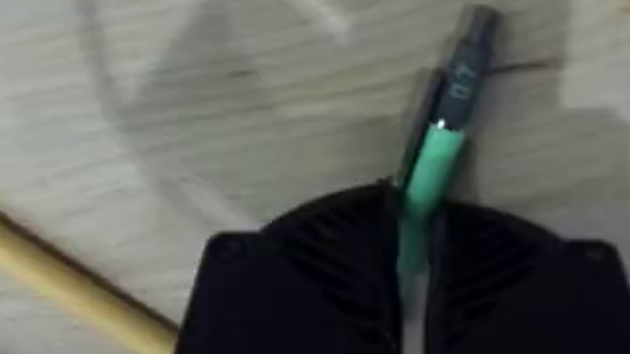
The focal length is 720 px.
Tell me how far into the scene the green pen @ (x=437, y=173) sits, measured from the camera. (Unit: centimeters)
18.5 centimeters

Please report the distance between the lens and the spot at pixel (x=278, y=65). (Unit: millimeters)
194 millimeters

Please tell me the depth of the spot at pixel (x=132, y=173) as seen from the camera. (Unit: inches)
8.3 inches

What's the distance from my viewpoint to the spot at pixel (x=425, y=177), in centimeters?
18.6 centimeters

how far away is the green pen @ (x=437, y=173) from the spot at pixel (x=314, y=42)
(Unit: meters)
0.048 meters

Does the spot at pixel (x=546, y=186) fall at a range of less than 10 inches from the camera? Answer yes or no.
yes

